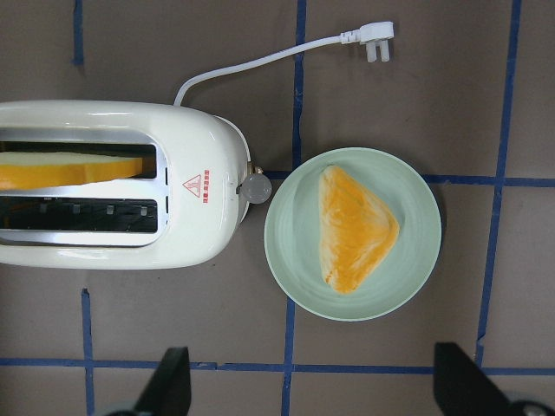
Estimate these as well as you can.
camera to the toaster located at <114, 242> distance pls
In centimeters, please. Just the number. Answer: 31
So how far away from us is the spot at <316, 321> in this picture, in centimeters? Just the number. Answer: 49
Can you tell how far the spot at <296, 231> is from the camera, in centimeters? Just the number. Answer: 46
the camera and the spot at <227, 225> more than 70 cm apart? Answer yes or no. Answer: No
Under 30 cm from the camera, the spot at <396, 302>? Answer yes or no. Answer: No
